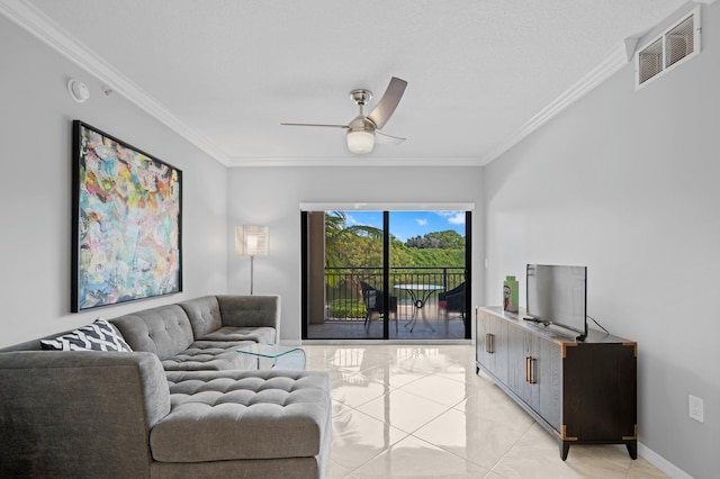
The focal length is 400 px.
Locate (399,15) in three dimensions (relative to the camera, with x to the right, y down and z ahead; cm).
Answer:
(22, -123, 219)

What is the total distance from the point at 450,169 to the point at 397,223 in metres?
1.05

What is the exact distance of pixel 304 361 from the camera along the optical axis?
367 cm

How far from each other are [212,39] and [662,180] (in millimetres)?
2827

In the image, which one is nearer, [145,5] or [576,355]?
[145,5]

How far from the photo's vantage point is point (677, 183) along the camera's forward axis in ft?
7.30

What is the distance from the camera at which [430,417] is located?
10.1 ft

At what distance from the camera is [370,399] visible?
3455 millimetres

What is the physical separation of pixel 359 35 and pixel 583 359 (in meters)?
2.42

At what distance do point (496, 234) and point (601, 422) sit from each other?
9.32 feet

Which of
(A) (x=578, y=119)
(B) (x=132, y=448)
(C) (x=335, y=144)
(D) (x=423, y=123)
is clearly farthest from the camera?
(C) (x=335, y=144)

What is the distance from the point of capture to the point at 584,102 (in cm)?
311

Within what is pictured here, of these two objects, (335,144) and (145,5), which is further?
(335,144)

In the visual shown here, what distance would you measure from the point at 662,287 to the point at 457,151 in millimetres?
3148

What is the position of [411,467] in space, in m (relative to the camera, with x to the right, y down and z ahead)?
(0.31, 1.36, 2.38)

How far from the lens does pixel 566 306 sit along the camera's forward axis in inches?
112

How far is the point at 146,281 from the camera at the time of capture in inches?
132

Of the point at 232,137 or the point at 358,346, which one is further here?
the point at 358,346

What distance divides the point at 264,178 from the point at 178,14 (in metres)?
3.39

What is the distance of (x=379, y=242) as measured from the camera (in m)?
5.70

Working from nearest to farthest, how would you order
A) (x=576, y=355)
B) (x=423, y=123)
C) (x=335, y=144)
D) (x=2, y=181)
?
(x=2, y=181) → (x=576, y=355) → (x=423, y=123) → (x=335, y=144)

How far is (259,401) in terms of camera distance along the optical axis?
6.53 feet

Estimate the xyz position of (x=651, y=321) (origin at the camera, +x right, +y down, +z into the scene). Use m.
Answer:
(1.76, 0.49, 2.40)
